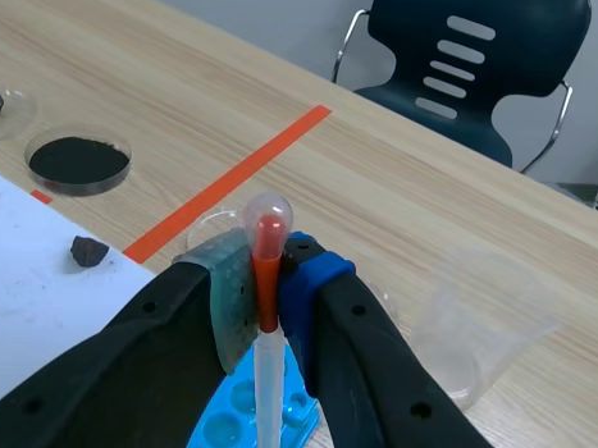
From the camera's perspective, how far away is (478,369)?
38.2 centimetres

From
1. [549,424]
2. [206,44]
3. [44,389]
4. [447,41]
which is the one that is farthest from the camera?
[447,41]

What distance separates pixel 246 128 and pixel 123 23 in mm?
261

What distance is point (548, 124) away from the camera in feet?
5.109

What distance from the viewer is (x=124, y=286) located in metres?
0.380

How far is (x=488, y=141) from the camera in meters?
1.173

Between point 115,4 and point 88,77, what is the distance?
0.196 meters

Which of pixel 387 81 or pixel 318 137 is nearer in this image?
pixel 318 137

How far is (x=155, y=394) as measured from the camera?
0.265 feet

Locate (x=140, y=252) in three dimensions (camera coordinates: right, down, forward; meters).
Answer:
(-0.127, 0.023, 0.405)

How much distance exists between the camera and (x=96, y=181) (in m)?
0.447

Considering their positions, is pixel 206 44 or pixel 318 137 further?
pixel 206 44

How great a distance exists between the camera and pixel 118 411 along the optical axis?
72mm

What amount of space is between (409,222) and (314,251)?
40.3cm

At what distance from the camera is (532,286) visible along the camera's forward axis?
1.512 ft

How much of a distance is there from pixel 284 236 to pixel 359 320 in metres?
0.027

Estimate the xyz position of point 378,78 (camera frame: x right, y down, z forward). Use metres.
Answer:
(0.208, -0.380, 1.317)

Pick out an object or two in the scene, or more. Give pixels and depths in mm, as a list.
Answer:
- pipette (265, 385): 126 mm
